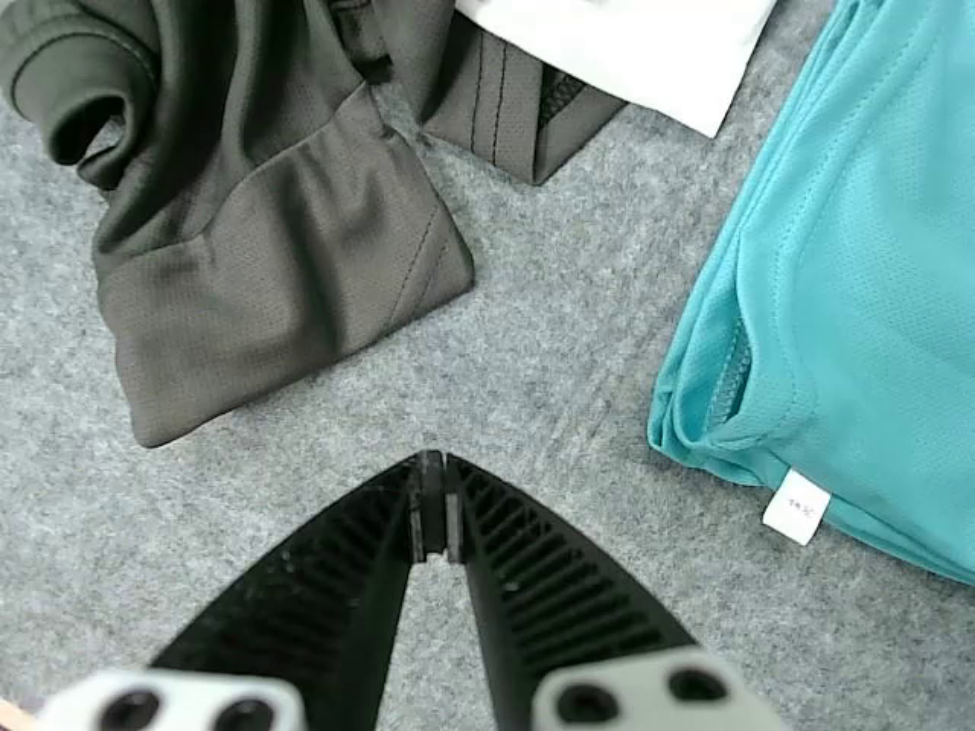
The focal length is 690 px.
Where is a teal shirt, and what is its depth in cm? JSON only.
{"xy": [820, 358], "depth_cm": 17.8}
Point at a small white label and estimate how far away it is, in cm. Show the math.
Location: (797, 509)
Edge pixels: (782, 534), (812, 482)
Size in the image = √((812 − 782)² + (534 − 482)²) = 60 px
True size ≈ 1.7 cm
Depth = focal length × true size ÷ size in the image = 690 × 1.7 ÷ 60 = 19.6 cm
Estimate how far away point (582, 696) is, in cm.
7.4
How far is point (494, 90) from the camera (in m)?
0.182
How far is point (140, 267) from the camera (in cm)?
17.4
